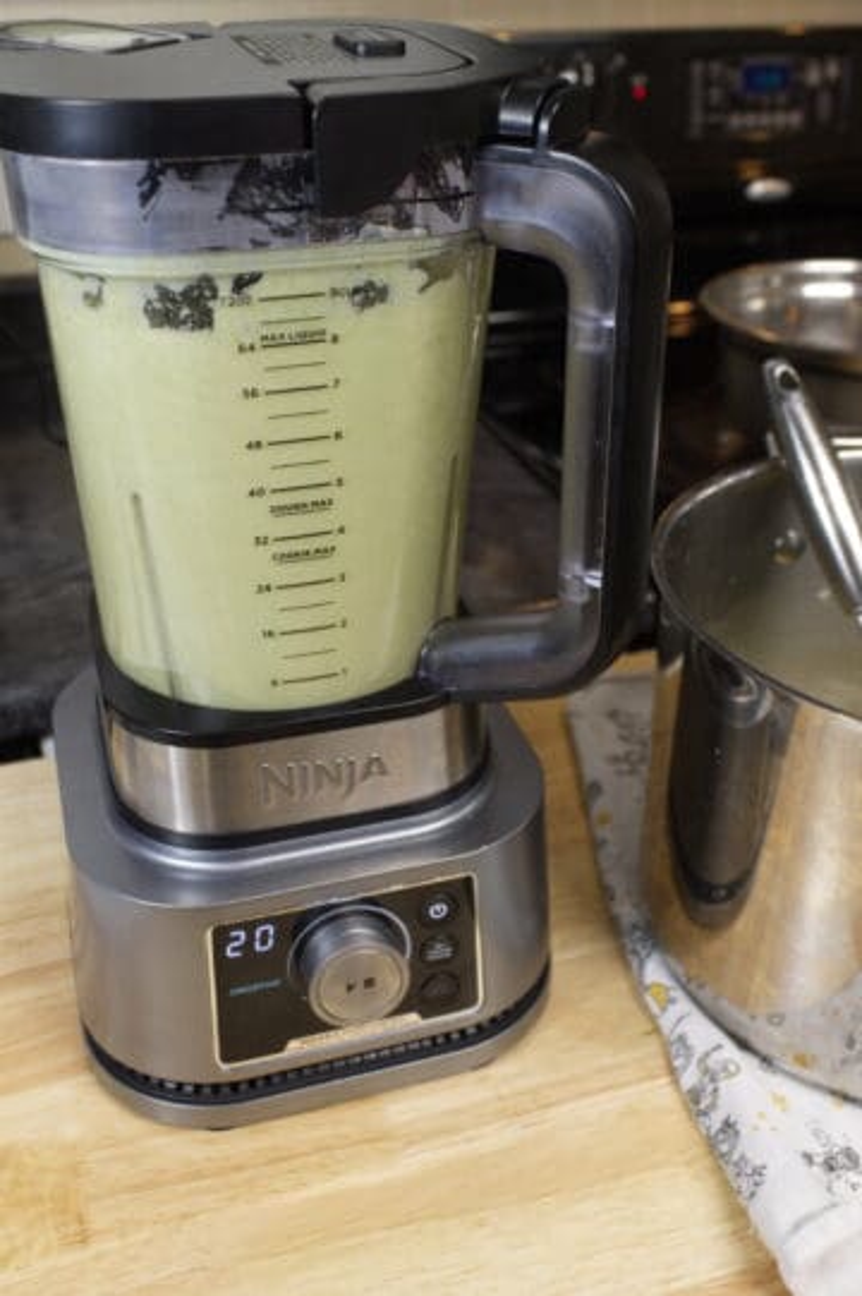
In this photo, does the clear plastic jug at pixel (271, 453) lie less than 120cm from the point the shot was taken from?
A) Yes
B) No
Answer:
A
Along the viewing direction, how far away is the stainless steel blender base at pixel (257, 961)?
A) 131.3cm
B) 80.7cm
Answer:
B
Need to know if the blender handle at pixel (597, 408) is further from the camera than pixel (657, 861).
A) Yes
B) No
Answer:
B
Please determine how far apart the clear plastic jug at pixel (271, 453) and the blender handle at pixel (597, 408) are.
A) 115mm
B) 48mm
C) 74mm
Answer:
A
